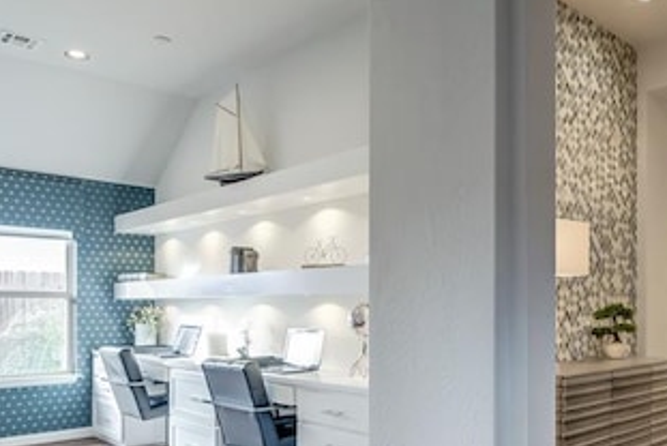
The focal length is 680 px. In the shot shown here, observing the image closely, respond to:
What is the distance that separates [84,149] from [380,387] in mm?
4579

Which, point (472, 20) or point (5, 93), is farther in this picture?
point (5, 93)

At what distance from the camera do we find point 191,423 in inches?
193

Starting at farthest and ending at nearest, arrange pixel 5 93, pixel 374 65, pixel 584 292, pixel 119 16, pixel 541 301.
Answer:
pixel 5 93 → pixel 119 16 → pixel 584 292 → pixel 374 65 → pixel 541 301

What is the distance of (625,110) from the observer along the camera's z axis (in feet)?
15.1

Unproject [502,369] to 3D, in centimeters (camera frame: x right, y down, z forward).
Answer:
(65, 56, 251)

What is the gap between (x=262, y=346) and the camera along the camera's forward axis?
5.56 m

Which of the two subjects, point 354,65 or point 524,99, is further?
point 354,65

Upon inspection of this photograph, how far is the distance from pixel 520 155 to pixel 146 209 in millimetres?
4876

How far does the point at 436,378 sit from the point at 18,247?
5123mm

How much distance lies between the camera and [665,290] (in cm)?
474

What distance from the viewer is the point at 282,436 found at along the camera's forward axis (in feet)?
12.8

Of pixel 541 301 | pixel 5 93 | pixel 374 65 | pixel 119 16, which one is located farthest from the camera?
pixel 5 93

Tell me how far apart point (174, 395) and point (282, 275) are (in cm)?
122

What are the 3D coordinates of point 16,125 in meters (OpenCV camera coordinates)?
(-2.51, -0.75, 6.28)

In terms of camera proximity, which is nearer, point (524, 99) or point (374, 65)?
point (524, 99)

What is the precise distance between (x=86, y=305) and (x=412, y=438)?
15.9 feet

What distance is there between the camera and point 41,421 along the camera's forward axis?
650cm

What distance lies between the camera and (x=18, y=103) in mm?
6130

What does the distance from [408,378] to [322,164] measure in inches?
75.7

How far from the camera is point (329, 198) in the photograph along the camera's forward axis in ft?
15.9

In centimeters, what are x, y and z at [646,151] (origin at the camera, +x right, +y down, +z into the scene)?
(223, -52, 465)

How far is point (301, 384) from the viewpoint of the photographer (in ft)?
12.5
